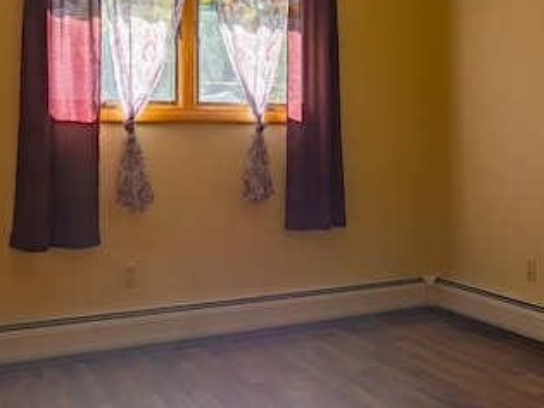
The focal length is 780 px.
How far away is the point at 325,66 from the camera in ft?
14.4

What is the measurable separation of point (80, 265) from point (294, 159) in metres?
1.25

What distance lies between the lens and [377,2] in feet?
15.1

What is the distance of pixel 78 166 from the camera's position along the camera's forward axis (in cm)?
393

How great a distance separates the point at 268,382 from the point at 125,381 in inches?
25.1

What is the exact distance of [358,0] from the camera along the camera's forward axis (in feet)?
14.9

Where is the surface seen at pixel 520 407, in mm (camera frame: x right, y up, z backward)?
(1004, -823, -3075)

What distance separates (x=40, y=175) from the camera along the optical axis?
382 cm

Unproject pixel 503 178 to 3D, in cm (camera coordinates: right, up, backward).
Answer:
(128, 14, -419)

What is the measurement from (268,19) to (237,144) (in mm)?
702

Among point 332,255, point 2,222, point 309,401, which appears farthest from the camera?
point 332,255

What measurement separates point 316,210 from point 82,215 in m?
1.25

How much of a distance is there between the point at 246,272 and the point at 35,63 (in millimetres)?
1527

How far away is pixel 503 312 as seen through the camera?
409 centimetres

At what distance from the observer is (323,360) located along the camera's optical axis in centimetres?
378

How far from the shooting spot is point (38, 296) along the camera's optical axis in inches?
156

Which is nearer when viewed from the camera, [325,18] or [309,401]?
[309,401]

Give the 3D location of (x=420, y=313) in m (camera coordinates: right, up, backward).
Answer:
(0.90, -0.66, -4.65)

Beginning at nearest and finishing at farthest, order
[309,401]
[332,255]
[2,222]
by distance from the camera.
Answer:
[309,401] → [2,222] → [332,255]

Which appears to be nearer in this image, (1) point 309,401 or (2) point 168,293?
(1) point 309,401

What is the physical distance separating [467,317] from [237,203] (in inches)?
58.1

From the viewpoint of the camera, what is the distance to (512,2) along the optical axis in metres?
4.05

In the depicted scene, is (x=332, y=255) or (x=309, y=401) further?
(x=332, y=255)
